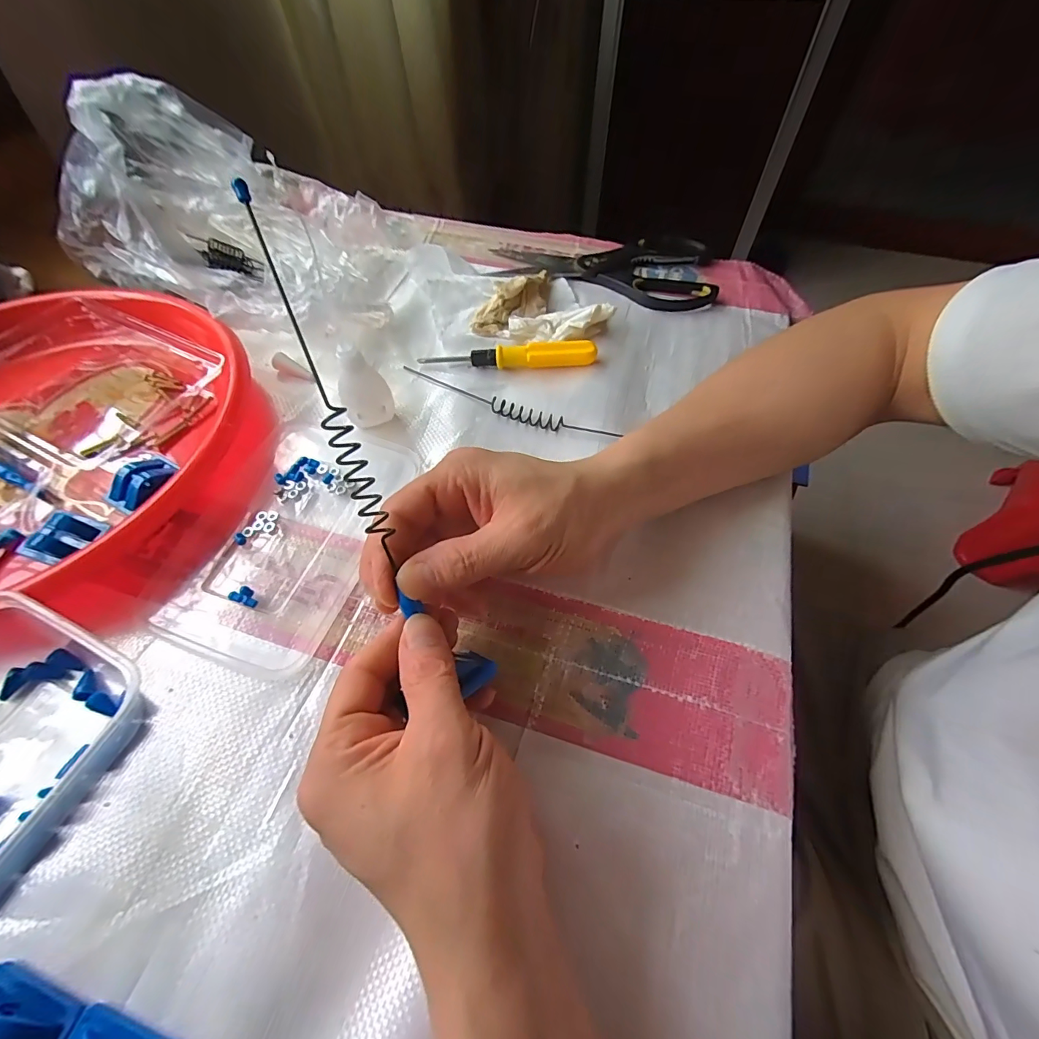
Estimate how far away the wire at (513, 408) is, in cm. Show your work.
Edges: (402, 368), (620, 437)
True span across the view: about 17.7 cm
Apparent span = sqrt((620 - 402)^2 + (437 - 368)^2) = 229 px
Focal length: about 450 px
Distance = focal length * true span / apparent span = 450 * 17.7 / 229 = 34.8 cm
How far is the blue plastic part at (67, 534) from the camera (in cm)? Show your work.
Edges: (16, 552), (107, 525)
True span across the view: about 5.9 cm
Apparent span = sqrt((107 - 16)^2 + (552 - 525)^2) = 95 px
Distance = focal length * true span / apparent span = 450 * 5.9 / 95 = 27.9 cm
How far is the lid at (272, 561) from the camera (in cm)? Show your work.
Edges: (376, 441), (245, 671)
True span across the view: about 17.0 cm
Apparent span = sqrt((376 - 245)^2 + (671 - 441)^2) = 265 px
Distance = focal length * true span / apparent span = 450 * 17.0 / 265 = 28.9 cm
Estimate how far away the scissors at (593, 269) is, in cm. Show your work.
Edges: (493, 274), (707, 260)
True span across the view: about 20.9 cm
Apparent span = sqrt((707 - 493)^2 + (274 - 260)^2) = 214 px
Distance = focal length * true span / apparent span = 450 * 20.9 / 214 = 43.9 cm
